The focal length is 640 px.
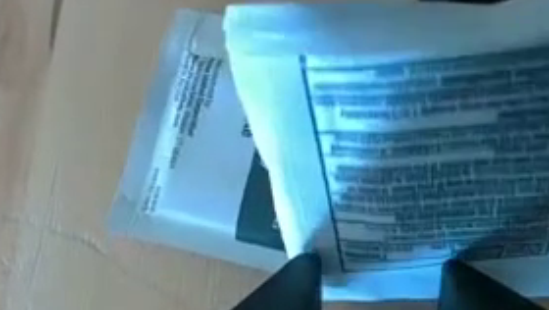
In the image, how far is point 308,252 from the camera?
0.10 m

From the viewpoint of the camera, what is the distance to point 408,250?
9.4 cm

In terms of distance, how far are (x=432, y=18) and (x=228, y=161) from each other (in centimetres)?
5.9

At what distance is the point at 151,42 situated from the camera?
0.439 feet

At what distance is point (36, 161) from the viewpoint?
0.443 ft

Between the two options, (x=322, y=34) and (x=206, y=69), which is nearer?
(x=322, y=34)

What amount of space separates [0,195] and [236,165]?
0.05m

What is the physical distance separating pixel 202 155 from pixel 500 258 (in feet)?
0.19

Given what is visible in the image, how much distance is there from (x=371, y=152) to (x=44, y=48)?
0.294 ft

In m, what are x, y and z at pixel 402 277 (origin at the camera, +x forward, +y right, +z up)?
(0.099, 0.020, -0.019)

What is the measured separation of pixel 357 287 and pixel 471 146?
0.04m

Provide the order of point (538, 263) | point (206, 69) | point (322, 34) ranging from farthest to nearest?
point (206, 69)
point (538, 263)
point (322, 34)

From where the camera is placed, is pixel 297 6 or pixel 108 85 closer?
pixel 297 6

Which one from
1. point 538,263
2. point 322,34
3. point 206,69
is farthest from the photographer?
point 206,69

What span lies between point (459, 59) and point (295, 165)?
0.03 m

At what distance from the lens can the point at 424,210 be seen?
0.287ft

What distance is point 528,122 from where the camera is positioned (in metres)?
0.07

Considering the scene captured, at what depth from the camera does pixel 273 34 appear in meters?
0.07

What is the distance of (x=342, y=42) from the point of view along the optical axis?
0.236 feet

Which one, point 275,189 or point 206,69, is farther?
point 206,69

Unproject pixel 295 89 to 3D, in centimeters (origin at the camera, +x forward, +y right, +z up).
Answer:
(7.7, 0.3, 0.8)

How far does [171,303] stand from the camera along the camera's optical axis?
11.8 cm

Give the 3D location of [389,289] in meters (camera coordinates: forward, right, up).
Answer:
(0.102, 0.019, -0.022)
